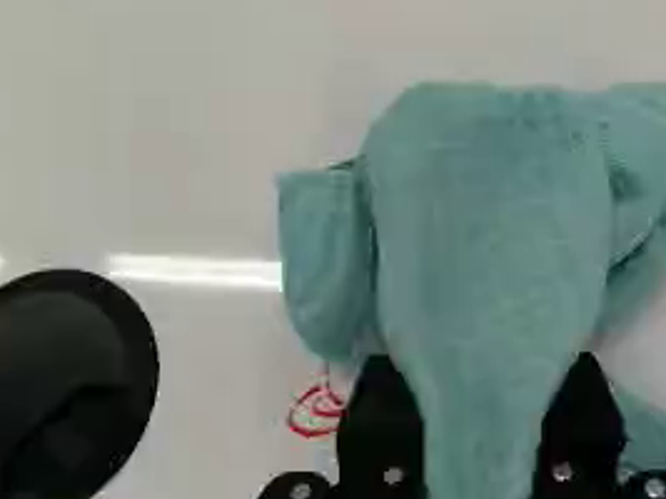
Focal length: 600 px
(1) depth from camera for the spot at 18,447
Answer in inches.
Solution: That's 9.5 in.
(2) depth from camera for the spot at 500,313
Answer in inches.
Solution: That's 4.7 in.
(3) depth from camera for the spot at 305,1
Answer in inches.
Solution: That's 10.4 in.
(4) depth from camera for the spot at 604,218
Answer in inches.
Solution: That's 5.2 in.
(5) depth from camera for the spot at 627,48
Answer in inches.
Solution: That's 8.6 in.
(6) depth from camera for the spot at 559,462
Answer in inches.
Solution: That's 4.7 in.
